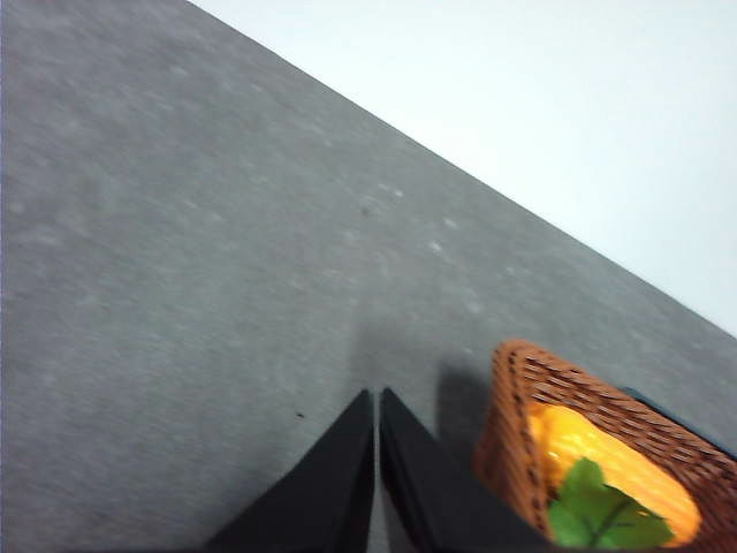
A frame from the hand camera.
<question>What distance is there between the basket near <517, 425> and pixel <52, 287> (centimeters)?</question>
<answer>22.9 cm</answer>
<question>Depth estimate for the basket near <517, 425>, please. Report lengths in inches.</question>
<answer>9.7 in</answer>
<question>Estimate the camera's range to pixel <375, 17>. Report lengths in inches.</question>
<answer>25.9 in</answer>
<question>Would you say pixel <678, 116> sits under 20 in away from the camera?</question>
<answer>no</answer>
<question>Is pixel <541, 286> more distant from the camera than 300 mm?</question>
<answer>yes</answer>
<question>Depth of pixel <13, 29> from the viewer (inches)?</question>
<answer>15.6 in</answer>
